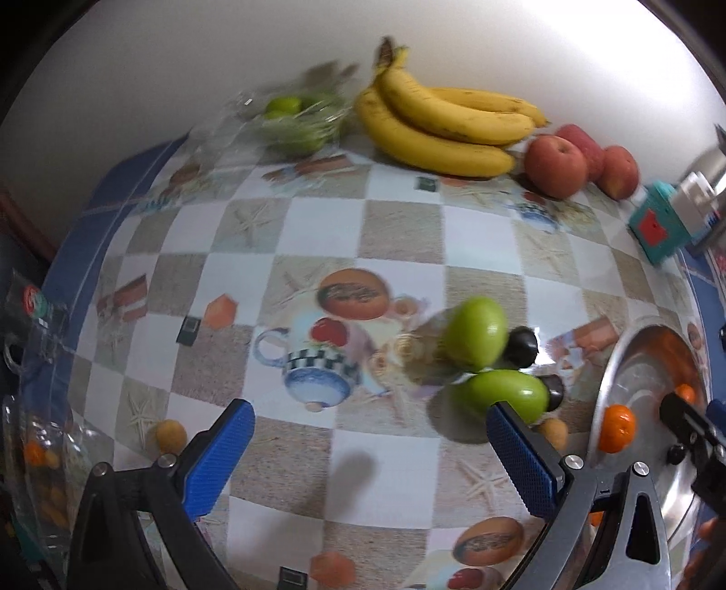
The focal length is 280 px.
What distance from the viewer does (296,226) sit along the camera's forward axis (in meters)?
0.222

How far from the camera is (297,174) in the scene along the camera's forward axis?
0.250 metres

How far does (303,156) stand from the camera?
26.2cm

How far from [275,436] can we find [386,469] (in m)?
0.074

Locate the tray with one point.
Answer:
(643, 405)

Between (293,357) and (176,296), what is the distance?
128 mm

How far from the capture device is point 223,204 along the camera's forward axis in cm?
23.7

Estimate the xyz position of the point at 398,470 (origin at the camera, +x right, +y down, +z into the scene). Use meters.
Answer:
(0.019, 0.093, 0.154)

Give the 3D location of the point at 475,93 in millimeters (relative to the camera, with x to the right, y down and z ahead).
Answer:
(116, -243, 209)

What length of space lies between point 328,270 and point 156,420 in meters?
0.187

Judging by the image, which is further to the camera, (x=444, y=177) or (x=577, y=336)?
(x=444, y=177)

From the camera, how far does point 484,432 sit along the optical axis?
0.526 feet

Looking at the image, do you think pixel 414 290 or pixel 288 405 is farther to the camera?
pixel 414 290

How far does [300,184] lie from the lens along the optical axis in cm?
24.2

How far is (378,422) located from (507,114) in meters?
0.299

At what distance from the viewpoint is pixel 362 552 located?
0.132 m

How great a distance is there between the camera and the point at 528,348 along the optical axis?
0.521 feet

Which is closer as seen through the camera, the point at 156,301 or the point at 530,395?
the point at 530,395
